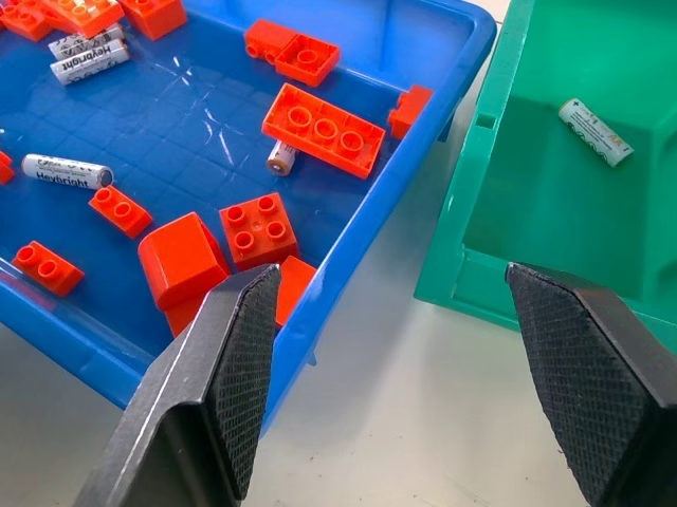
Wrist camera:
Please tell me the depth of the surface at (x=62, y=457) as seen from the camera. In millimetres, please. No need to be exact. Reply in plain English.
Answer:
The depth of the surface at (x=62, y=457) is 170 millimetres.
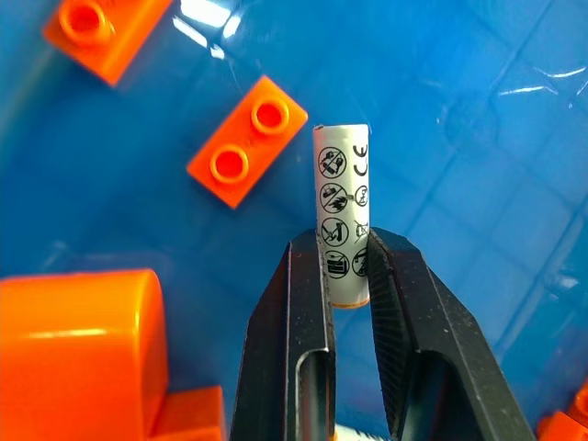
Please tell me the depth of the surface at (x=393, y=114) as seen from the camera. In millimetres, please. No need to be exact. Reply in plain English.
Answer:
The depth of the surface at (x=393, y=114) is 117 millimetres.
